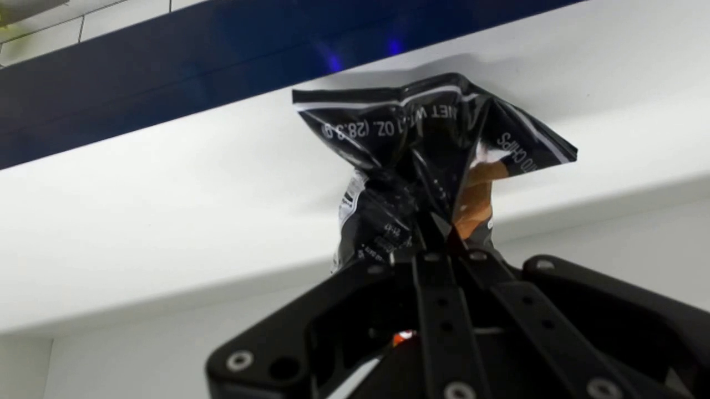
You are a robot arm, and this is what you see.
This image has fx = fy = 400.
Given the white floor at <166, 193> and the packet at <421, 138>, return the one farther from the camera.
the white floor
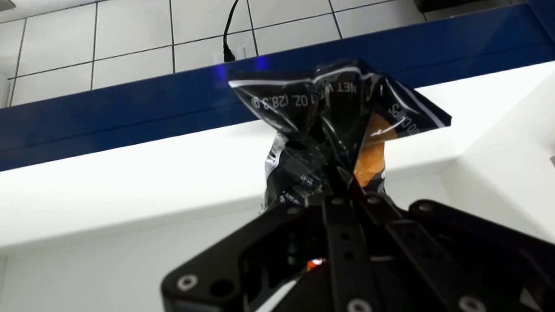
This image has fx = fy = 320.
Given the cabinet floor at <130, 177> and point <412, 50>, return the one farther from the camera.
the cabinet floor at <130, 177>
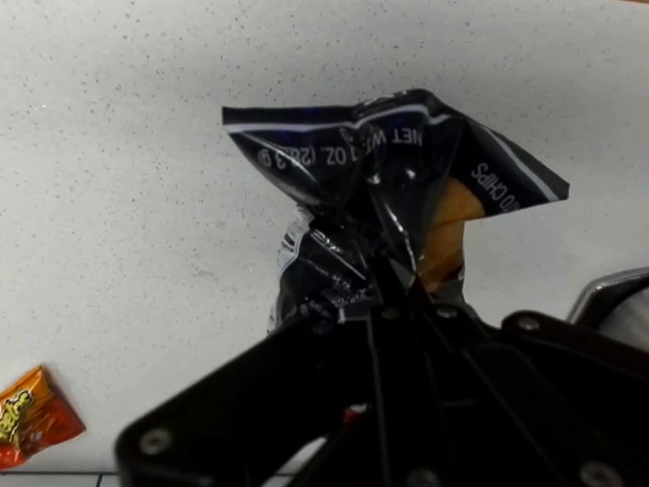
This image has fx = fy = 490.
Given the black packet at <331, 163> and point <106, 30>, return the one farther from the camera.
point <106, 30>
